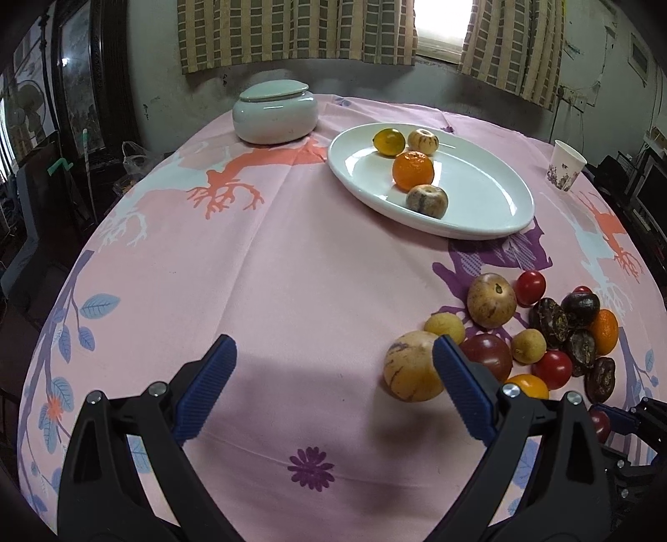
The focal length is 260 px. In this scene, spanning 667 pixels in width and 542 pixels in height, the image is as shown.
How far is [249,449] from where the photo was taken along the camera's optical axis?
111 mm

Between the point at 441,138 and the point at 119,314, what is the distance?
1.505 ft

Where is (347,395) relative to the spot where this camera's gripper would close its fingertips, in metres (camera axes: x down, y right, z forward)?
(0.043, 0.009, 0.008)

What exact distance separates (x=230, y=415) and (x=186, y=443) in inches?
1.43

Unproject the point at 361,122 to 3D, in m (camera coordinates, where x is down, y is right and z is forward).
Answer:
(-0.246, 0.049, 0.395)

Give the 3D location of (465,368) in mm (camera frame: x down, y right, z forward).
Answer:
(39, 50, 82)

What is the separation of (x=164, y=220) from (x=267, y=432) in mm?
228

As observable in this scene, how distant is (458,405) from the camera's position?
0.261 feet

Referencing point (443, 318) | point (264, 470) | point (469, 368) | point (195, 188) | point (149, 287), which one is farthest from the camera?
point (195, 188)

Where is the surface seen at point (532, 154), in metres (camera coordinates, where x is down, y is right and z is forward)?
(-0.241, 0.437, 0.397)

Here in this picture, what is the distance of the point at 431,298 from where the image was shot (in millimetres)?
183

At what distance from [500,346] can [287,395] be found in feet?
0.42

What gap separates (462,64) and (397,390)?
0.99 m

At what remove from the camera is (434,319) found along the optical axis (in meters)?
0.15

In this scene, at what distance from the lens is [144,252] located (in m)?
0.20

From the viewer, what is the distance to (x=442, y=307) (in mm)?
177

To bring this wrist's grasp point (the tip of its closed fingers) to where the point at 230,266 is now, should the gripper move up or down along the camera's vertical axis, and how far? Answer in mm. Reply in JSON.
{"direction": "up", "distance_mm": 33}

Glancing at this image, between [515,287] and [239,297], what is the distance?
0.23 m

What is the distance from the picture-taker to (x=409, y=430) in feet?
0.40

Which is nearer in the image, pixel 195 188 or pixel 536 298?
pixel 536 298

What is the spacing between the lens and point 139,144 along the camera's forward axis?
3.094ft

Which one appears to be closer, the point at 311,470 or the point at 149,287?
the point at 311,470

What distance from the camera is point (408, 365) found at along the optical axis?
0.406 ft

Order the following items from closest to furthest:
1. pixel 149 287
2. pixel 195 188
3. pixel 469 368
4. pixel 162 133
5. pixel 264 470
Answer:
pixel 469 368, pixel 264 470, pixel 149 287, pixel 195 188, pixel 162 133

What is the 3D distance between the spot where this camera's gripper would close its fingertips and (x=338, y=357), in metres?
0.03

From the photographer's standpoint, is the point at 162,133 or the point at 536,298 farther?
the point at 162,133

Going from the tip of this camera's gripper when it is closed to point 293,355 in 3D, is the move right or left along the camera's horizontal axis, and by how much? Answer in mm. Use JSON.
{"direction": "left", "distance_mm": 25}
